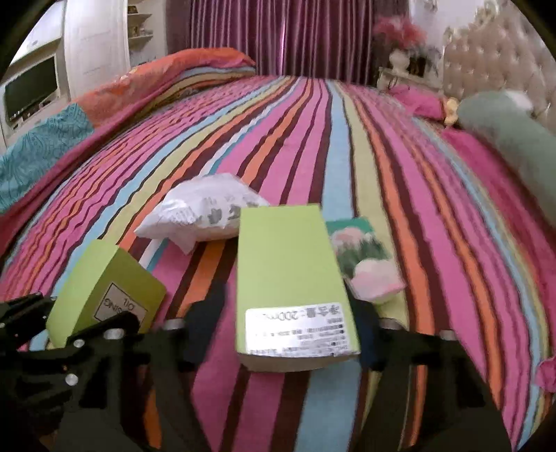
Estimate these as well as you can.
depth reading for point x=344, y=349: 7 cm
estimated depth of point x=261, y=275: 9 cm
dist point x=225, y=376 to point x=261, y=275: 8 cm
3D dist point x=255, y=372 to point x=330, y=58: 265 cm
